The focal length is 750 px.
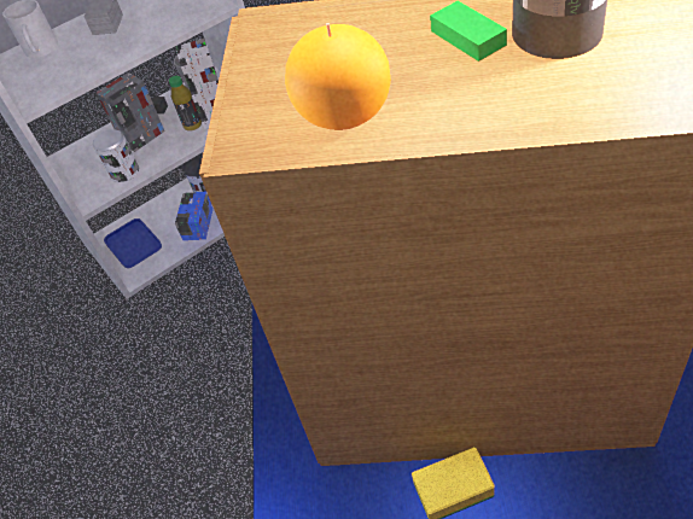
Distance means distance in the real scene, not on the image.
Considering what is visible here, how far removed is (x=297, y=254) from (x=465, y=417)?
1.114 feet

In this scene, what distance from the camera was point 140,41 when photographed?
167.6cm

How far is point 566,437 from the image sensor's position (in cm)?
90.0

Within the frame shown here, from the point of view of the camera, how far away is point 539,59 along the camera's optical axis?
23.87 inches

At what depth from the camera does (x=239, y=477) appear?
1.642 metres

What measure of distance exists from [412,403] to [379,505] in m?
0.166

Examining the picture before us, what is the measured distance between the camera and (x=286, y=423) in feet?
3.330

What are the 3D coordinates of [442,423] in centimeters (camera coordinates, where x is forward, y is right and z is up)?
(87.5, 11.2, -19.1)

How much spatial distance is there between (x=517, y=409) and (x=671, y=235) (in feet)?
1.020

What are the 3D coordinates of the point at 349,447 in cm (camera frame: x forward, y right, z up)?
(92.6, 0.4, -23.0)

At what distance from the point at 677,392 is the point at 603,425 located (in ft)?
0.497

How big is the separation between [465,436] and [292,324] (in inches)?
11.93

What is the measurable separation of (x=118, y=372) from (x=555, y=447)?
1.248 m

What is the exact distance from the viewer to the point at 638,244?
0.624m

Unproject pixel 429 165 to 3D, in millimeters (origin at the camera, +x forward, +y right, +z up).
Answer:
(560, 62, 70)

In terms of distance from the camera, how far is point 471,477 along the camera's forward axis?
0.895 metres

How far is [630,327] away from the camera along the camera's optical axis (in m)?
0.719

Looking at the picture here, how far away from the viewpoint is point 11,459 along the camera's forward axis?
69.18 inches
